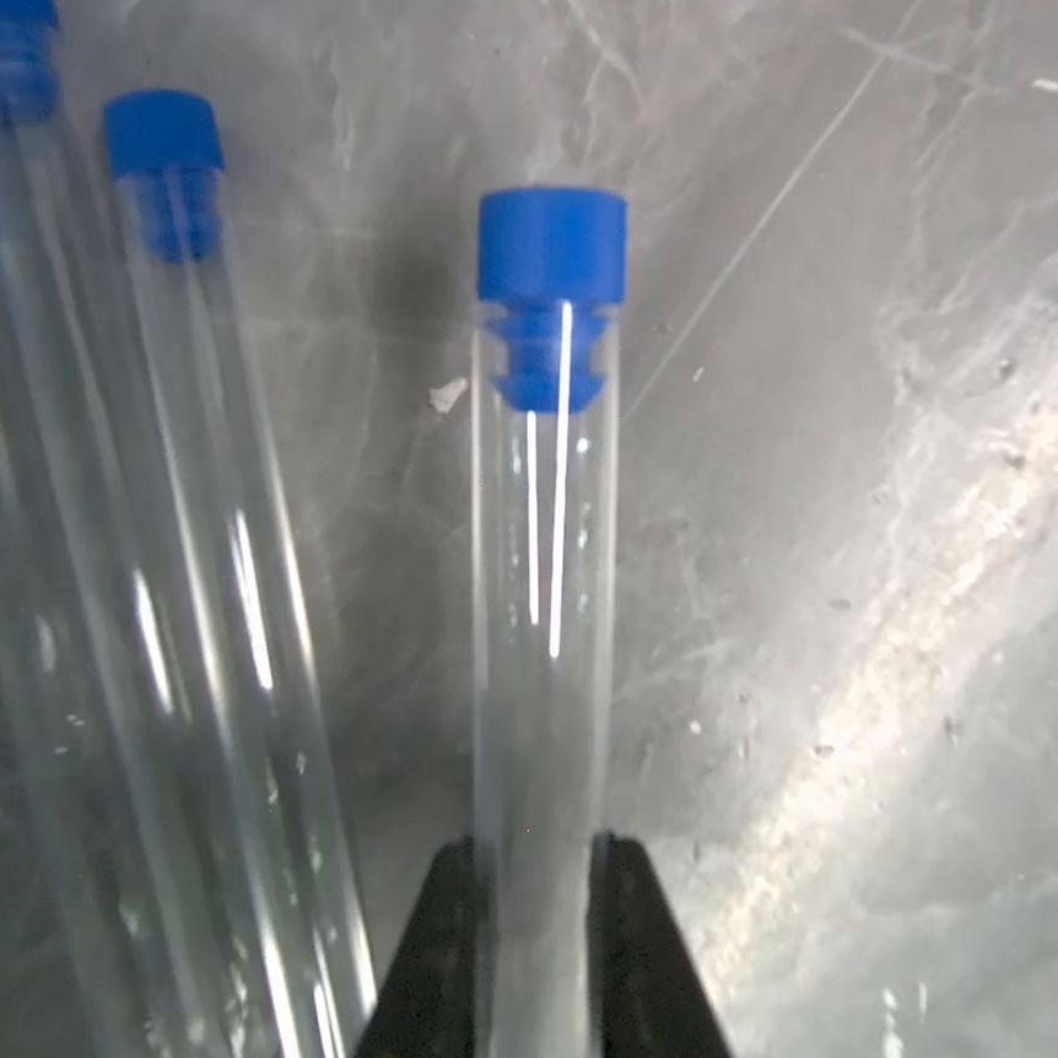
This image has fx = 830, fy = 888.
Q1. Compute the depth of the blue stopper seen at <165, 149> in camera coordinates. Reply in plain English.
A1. The blue stopper seen at <165, 149> has a depth from the camera of 4.6 inches.

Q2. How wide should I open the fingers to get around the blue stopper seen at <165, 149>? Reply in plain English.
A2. The blue stopper seen at <165, 149> has a width of 0.5 inches.

